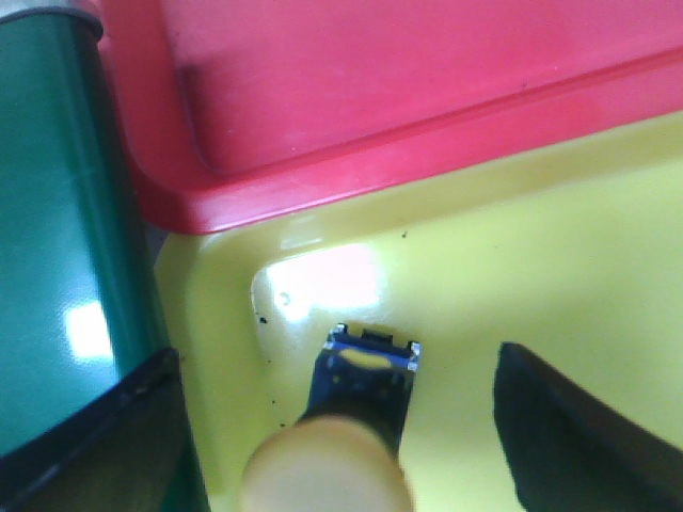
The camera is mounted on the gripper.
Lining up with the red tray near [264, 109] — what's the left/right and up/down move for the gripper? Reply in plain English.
Roughly 32 millimeters to the left and 48 millimeters up.
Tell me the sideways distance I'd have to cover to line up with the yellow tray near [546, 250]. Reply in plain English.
70 millimeters to the right or so.
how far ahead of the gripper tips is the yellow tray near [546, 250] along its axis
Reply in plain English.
76 millimeters forward.
